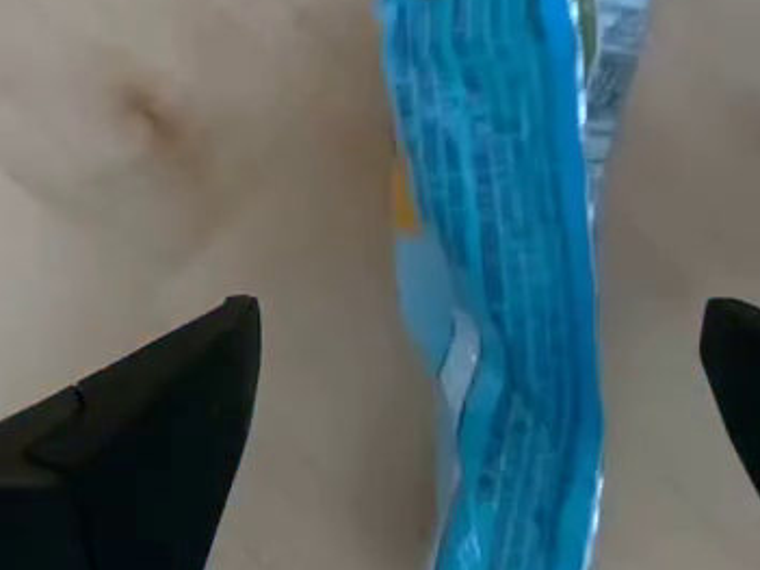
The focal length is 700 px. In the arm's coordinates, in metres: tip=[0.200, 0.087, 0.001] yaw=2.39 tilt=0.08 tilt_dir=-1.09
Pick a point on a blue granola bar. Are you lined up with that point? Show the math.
Blue granola bar: pixel (501, 287)
Spot straight below the gripper: (486, 325)
Error right in the picture ≈ 0.002 m
Error up in the picture ≈ 0.010 m
Picture right, in the arm's axes = (cos(yaw), sin(yaw)) = (cos(2.39), sin(2.39)) = (-0.731, 0.683)
Picture up, in the arm's axes = (-sin(yaw), cos(yaw)) = (-0.683, -0.731)
Move = error right × picture right + error up × picture up = 0.002 × (-0.731, 0.683) + 0.010 × (-0.683, -0.731) = (-0.008, -0.006) m
Goal = tip + move = (0.200, 0.087) + (-0.008, -0.006) = (0.192, 0.081) m
Distance to move = √((-0.008)² + (-0.006)²) = 0.010 m
Lined up (within 0.02 m)? 0.010 < 0.02, so yes
